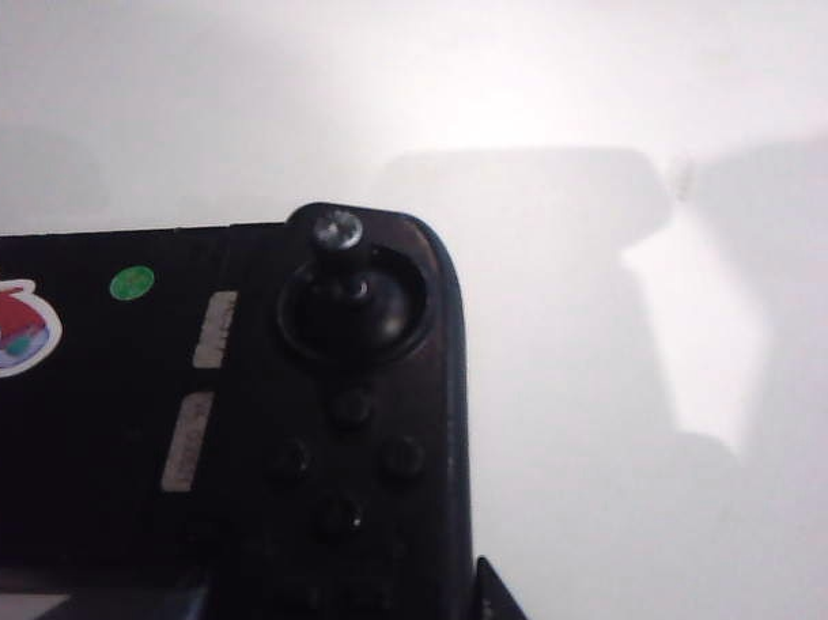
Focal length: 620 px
To line the gripper up with the cartoon sticker located at column 10, row 326, it needs to move 0.078 m to the left.
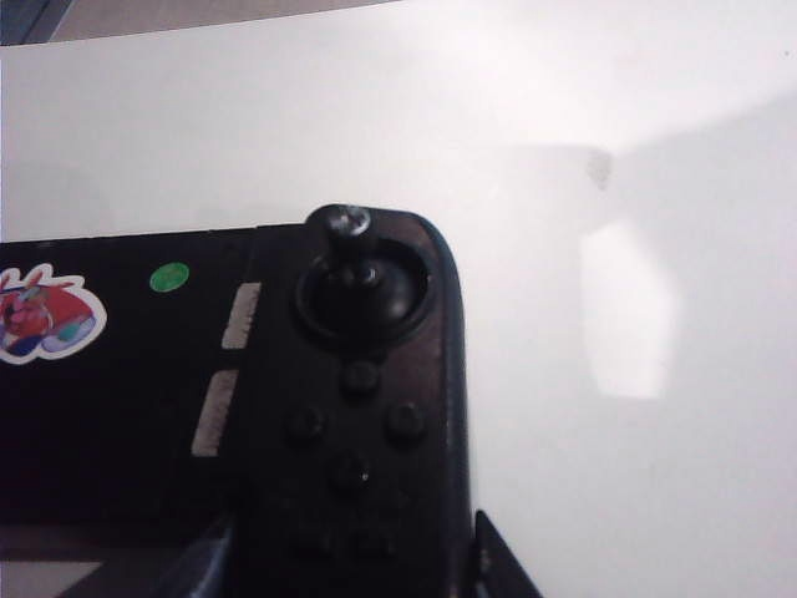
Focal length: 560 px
To line the gripper up with the cartoon sticker located at column 51, row 317, it needs to move 0.080 m to the left.
